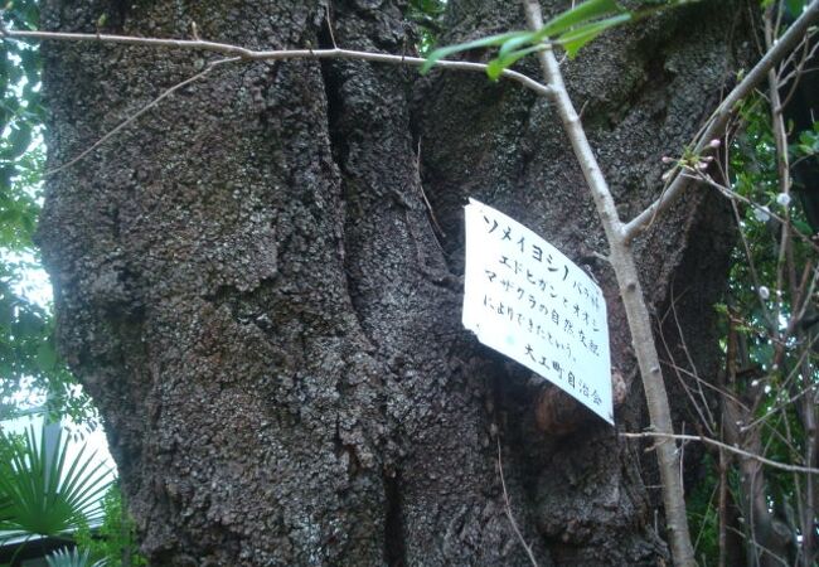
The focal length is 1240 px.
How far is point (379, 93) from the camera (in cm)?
191.5
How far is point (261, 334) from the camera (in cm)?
171.2
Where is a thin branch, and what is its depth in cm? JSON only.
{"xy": [141, 112], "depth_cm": 167.0}
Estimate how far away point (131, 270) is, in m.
1.75
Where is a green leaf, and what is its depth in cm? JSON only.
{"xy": [469, 45], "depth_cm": 107.1}
